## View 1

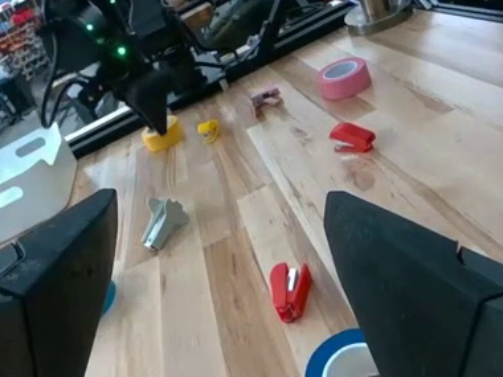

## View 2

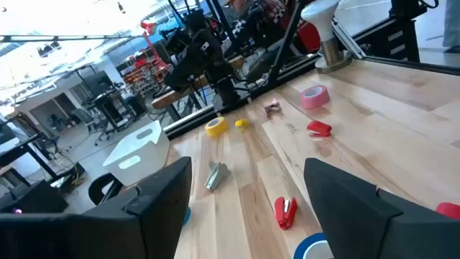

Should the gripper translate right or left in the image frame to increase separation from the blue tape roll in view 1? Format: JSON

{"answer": "left"}

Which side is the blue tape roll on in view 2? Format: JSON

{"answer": "right"}

